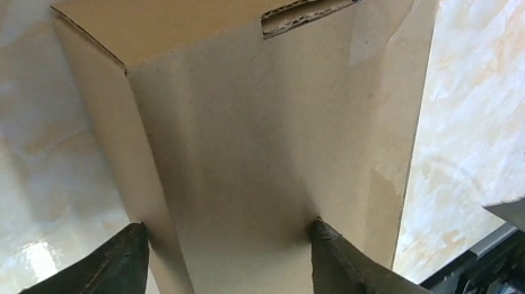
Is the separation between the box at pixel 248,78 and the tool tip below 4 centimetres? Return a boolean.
false
